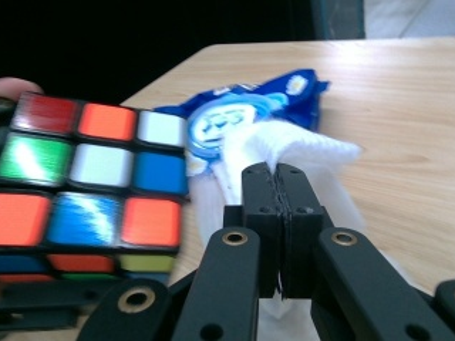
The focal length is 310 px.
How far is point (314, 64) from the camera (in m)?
0.437
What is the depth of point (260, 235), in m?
0.075
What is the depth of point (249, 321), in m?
0.048
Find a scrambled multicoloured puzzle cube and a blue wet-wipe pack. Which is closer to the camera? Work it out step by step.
Scrambled multicoloured puzzle cube: at (77, 216), depth ≈ 8.9 cm
Blue wet-wipe pack: at (229, 107), depth ≈ 32.7 cm
Depths: 8.9 < 32.7
Closer: scrambled multicoloured puzzle cube
